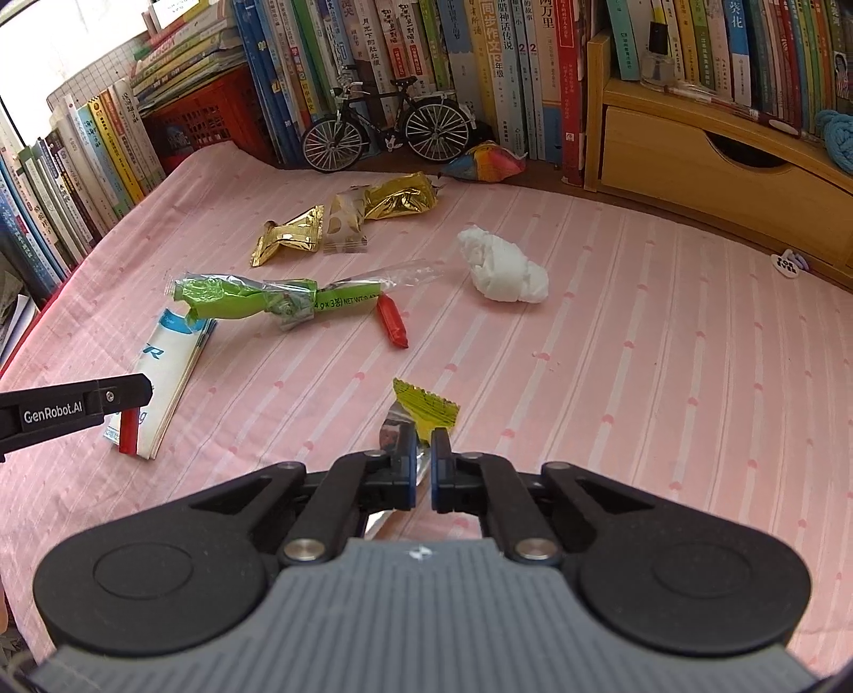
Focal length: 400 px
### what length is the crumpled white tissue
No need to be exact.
2 inches.

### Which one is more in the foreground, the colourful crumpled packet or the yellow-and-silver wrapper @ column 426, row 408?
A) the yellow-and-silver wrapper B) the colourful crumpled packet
A)

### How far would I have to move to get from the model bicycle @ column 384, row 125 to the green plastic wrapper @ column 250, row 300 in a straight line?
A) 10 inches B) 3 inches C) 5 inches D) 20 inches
A)

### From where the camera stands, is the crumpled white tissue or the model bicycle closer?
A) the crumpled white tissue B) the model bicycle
A)

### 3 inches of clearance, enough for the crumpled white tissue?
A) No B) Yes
B)

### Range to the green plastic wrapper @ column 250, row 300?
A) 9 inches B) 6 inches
A)

